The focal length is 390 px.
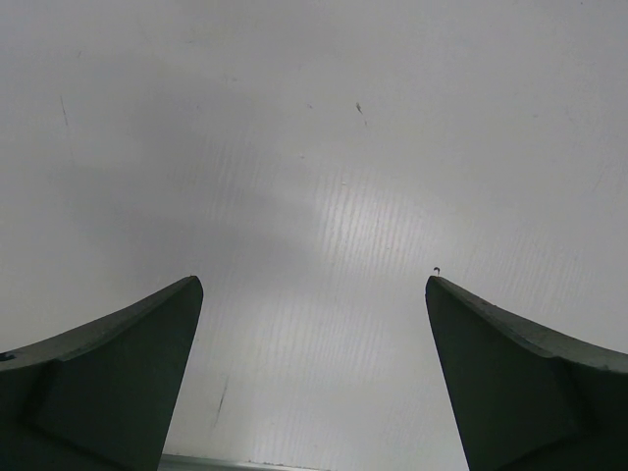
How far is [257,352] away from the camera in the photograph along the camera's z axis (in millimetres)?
275

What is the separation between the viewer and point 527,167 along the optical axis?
11.27 inches

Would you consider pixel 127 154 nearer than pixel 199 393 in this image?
Yes

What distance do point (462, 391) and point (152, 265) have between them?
209 millimetres

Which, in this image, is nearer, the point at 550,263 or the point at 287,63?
the point at 287,63

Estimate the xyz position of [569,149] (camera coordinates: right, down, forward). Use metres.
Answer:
(0.193, -0.070, 0.290)

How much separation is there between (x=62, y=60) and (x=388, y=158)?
0.213m

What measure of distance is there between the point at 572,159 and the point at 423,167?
122mm

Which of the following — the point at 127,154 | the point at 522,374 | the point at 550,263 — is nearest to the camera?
the point at 522,374

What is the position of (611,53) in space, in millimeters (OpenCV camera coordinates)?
(222, -141, 286)

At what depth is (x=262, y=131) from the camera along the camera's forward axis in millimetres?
252

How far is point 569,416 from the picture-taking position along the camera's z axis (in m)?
0.065

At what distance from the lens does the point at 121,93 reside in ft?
0.776

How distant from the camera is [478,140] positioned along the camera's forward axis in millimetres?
277

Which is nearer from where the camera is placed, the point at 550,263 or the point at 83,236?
the point at 83,236

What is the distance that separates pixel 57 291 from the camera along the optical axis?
0.814 feet

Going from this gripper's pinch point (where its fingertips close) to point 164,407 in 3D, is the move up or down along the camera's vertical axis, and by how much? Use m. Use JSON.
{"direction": "down", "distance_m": 0.033}

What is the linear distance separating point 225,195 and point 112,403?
0.182 m

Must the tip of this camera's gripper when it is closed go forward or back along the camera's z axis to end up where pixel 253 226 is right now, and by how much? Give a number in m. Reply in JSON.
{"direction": "forward", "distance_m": 0.111}

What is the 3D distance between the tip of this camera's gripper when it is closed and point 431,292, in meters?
0.046

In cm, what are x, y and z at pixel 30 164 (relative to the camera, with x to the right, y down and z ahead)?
(-17.6, -4.8, 23.5)

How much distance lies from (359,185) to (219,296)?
0.123m

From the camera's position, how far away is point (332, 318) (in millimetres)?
279

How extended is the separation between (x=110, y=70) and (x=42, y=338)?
17.8 cm

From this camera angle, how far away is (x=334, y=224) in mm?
268

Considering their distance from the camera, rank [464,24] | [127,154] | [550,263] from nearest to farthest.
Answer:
[127,154]
[464,24]
[550,263]

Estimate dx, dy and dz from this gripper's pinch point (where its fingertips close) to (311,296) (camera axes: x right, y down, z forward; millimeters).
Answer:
(-2, 22, 125)
